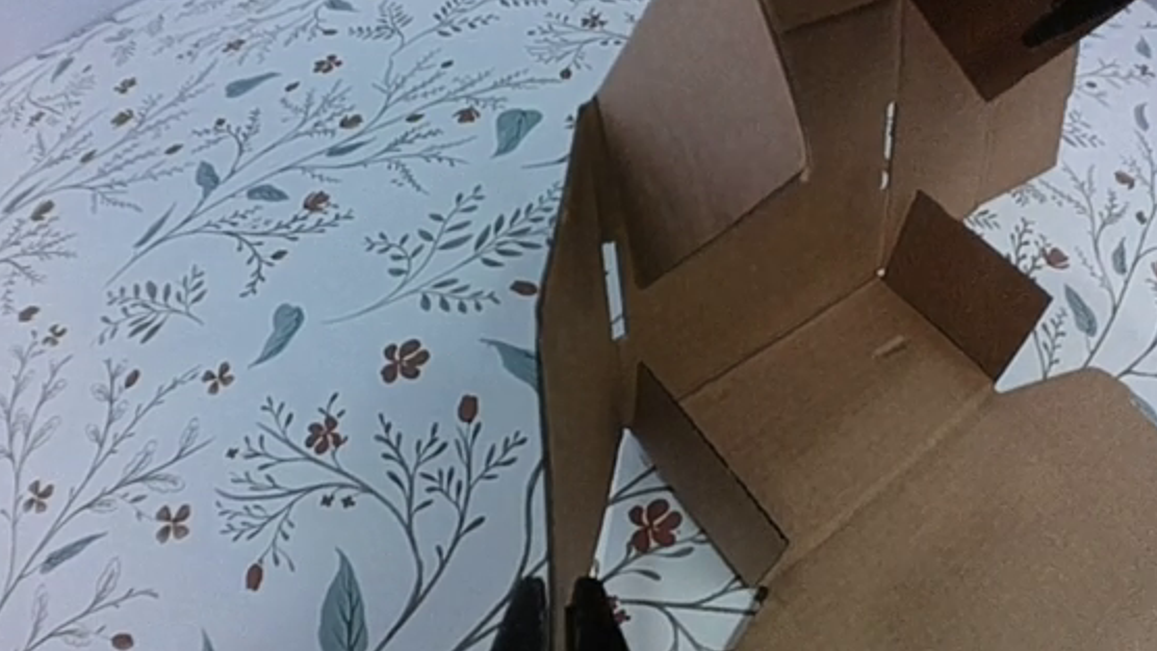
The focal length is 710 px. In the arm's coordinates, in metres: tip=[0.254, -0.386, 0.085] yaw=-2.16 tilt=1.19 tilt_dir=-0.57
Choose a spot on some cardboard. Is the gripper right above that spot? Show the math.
Cardboard: pixel (972, 558)
Spot straight below the gripper: (560, 612)
Error right in the picture: about 0.110 m
Error up in the picture: about 0.021 m
Picture right, in the arm's axes = (cos(yaw), sin(yaw)) = (cos(-2.16), sin(-2.16)) = (-0.556, -0.831)
Picture up, in the arm's axes = (-sin(yaw), cos(yaw)) = (0.831, -0.556)
Move = error right * picture right + error up * picture up = 0.110 * (-0.556, -0.831) + 0.021 * (0.831, -0.556) = (-0.044, -0.103) m
Target = tip + move = (0.254, -0.386) + (-0.044, -0.103) = (0.210, -0.489) m
Length of the move = sqrt((-0.044)^2 + (-0.103)^2) = 0.112 m
Lined up (within 0.02 m)? 0.112 >= 0.02, so no
